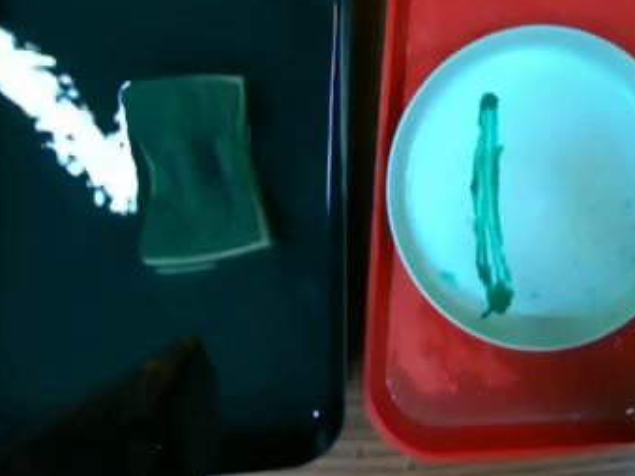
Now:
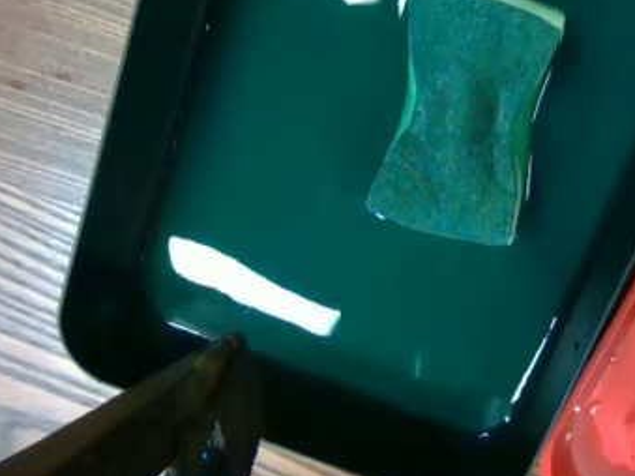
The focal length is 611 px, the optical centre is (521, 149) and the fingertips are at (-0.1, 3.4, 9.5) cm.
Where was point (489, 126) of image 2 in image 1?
[216, 168]
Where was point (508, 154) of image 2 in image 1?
[236, 181]
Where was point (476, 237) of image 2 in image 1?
[235, 246]
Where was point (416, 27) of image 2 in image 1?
[131, 117]
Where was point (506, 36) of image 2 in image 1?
[200, 100]
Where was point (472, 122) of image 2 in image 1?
[200, 167]
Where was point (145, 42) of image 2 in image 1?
out of view
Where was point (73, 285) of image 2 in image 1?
out of view
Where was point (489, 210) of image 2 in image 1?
[237, 223]
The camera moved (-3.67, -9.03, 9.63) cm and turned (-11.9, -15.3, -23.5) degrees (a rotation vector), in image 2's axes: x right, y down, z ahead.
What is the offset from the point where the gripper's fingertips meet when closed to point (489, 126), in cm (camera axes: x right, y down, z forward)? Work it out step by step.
Match in image 1: (216, 168)
Lens distortion: small
With the camera's turn undone = (216, 168) rotated by (11.9, 15.3, 23.5) degrees = (431, -39)
Parallax in y = -39 - 126 = -165 px
Pixels from centre = -39 - 149 = -188 px
Depth = (focal length * move down - pixels from centre * move ahead) / parallax = (611 * (-9.03) - (-188) * 9.63) / (-165) = (-5517.33 - (-1810.44)) / (-165) = -3706.89 / (-165) = 22.5 cm
Right of the camera = (x - centre x) * depth / focal length = (489 - 521) * 22.5 / 611 = -1.2 cm
Down from the camera = (y - centre y) * depth / focal length = (126 - 149) * 22.5 / 611 = -0.8 cm
Offset = (right, down, depth) - fingertips = (-1.2, -0.8, 22.5) - (-0.1, 3.4, 9.5) = (-1.1, -4.2, 13.0) cm
Between the fingers? no
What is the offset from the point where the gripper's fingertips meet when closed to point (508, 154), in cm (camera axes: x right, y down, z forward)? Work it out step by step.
Match in image 1: (236, 181)
Lens distortion: small
With the camera's turn undone = (236, 181) rotated by (11.9, 15.3, 23.5) degrees = (443, -20)
Parallax in y = -20 - 154 = -174 px
Pixels from centre = -20 - 149 = -169 px
Depth = (focal length * move down - pixels from centre * move ahead) / parallax = (611 * (-9.03) - (-169) * 9.63) / (-174) = (-5517.33 - (-1627.47)) / (-174) = -3889.86 / (-174) = 22.4 cm
Right of the camera = (x - centre x) * depth / focal length = (508 - 521) * 22.4 / 611 = -0.5 cm
Down from the camera = (y - centre y) * depth / focal length = (154 - 149) * 22.4 / 611 = 0.2 cm
Offset = (right, down, depth) - fingertips = (-0.5, 0.2, 22.4) - (-0.1, 3.4, 9.5) = (-0.4, -3.2, 12.9) cm
Between the fingers? no
